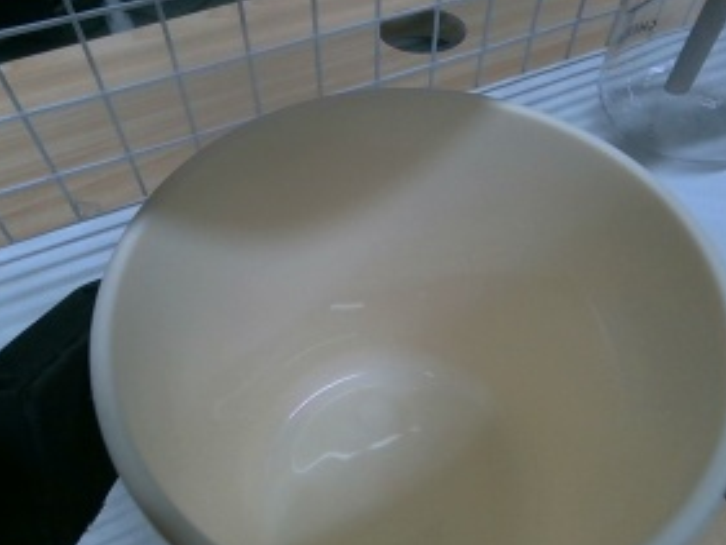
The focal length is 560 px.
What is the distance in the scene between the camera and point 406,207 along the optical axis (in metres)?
0.103

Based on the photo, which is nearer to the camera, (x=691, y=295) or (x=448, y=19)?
(x=691, y=295)

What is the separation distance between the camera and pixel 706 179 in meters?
0.212

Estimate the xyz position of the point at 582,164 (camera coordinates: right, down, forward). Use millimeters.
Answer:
(35, -17, 90)

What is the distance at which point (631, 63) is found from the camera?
8.34 inches

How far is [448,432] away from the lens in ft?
0.364

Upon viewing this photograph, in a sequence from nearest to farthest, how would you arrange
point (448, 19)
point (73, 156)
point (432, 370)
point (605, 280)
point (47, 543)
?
point (47, 543) < point (605, 280) < point (432, 370) < point (73, 156) < point (448, 19)

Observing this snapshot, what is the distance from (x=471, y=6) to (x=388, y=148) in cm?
27.3

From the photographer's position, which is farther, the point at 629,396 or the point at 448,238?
the point at 448,238

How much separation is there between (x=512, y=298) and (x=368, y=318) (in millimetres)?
30

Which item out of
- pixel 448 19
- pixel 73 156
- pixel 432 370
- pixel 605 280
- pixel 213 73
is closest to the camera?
pixel 605 280

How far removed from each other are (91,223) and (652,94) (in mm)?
212

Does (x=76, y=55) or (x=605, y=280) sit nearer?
(x=605, y=280)

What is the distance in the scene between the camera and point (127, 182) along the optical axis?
0.233 m

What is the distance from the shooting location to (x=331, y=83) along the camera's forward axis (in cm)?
27.5

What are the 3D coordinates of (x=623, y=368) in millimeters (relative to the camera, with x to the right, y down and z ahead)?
(39, 14, 86)

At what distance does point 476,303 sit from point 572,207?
2.6cm

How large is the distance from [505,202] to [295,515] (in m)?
0.067

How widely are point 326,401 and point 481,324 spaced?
0.036 meters

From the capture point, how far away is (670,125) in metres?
0.210

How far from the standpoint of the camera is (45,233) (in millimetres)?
196

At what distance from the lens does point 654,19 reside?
198mm

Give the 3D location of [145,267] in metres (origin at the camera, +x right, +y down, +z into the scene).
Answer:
(-0.030, -0.001, 0.076)
